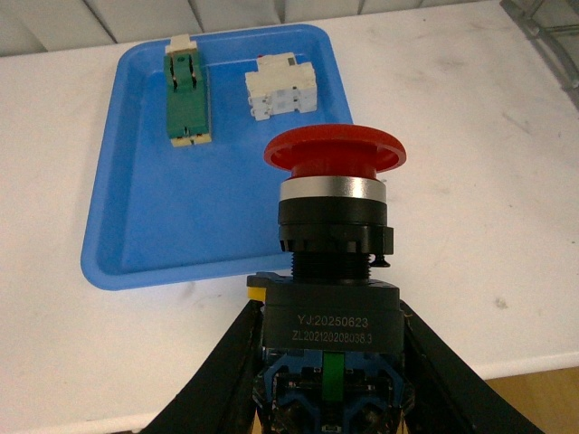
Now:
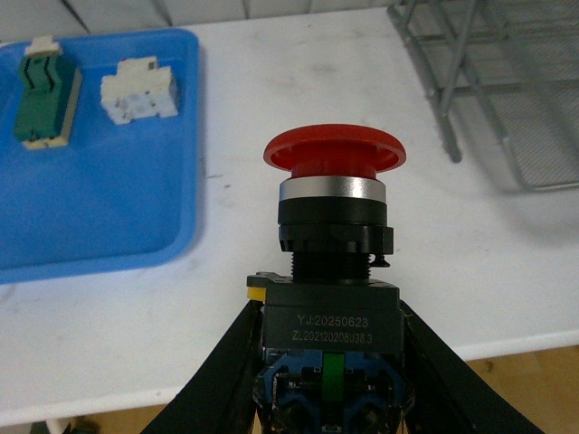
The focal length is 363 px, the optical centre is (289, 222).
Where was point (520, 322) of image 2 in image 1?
[536, 342]
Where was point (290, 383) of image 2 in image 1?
moved
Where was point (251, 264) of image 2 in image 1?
hidden
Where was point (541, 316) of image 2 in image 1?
[558, 337]
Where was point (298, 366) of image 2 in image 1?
moved
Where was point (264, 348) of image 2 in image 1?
on the gripper
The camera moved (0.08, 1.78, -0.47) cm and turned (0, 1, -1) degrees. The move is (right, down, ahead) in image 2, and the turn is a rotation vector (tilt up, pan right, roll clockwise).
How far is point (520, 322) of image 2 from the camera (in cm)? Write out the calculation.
In image 1: (536, 342)
Lens distortion: small
With the camera's turn undone = (536, 342) rotated by (0, -1, 1) degrees = (525, 345)
Disparity in y = 345 - 322 = 23 px
Pixels from centre = 345 - 222 = 123 px
Depth = (focal length * move down - pixels from centre * move ahead) / disparity = (363 * 1.78 - 123 * (-0.47)) / 23 = (646.14 - (-57.81)) / 23 = 703.95 / 23 = 30.6 cm
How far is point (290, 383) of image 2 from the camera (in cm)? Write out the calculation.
In image 1: it moved, so can't triangulate
Estimated depth ≈ 7.6 cm
